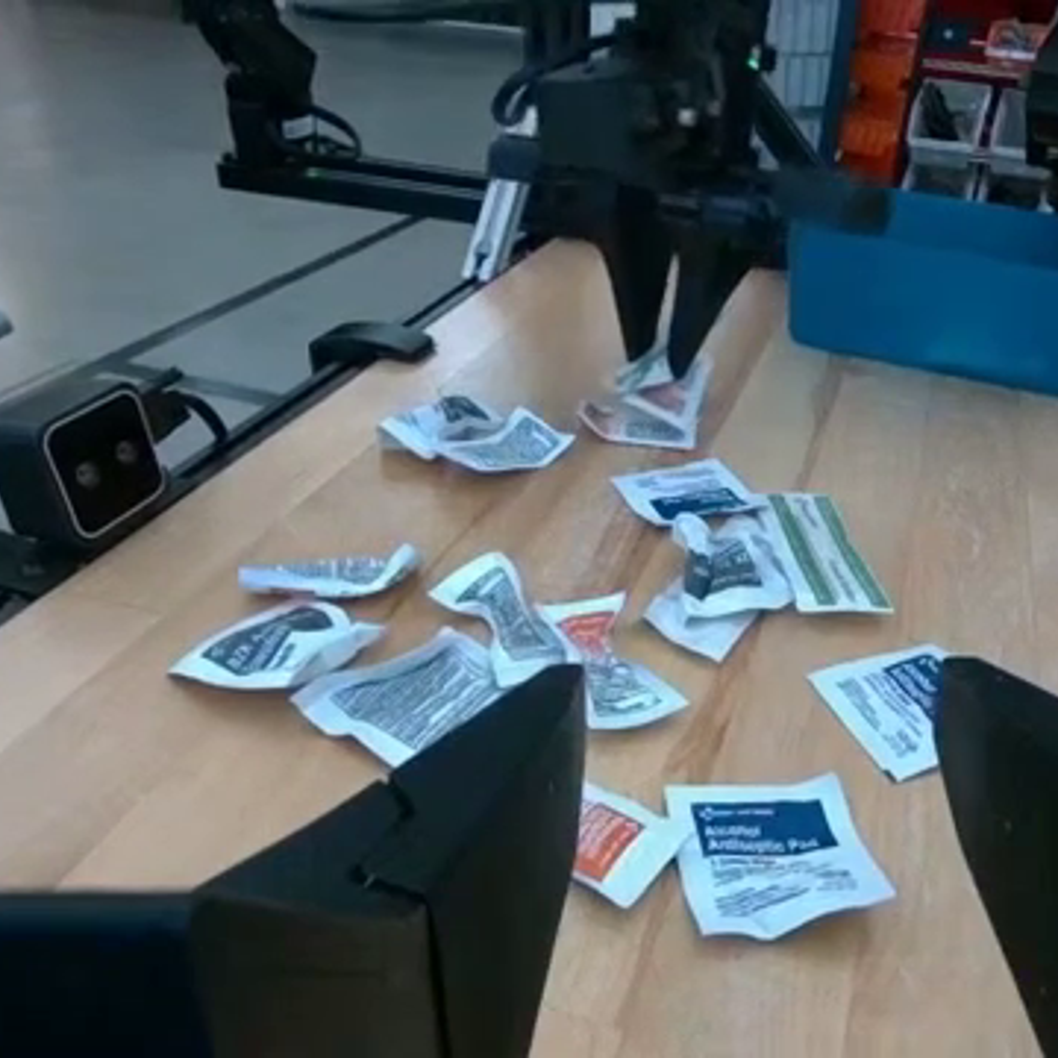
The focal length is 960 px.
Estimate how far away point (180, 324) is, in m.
2.43
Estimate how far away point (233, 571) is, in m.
0.33
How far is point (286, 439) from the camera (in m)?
0.42
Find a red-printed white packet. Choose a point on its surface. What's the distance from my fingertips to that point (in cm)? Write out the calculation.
Where the fingertips would meet: pixel (759, 693), depth: about 10.9 cm
Red-printed white packet: pixel (633, 839), depth: about 24.7 cm
Forward = object depth - fingertip depth = 24.7 - 10.9 = 13.8 cm
Right of the fingertips: about -1.9 cm
Down from the fingertips: about 6.1 cm
Distance = sqrt(forward^2 + right^2 + down^2) = sqrt(13.8^2 + (-1.9)^2 + 6.1^2) = 15.2 cm
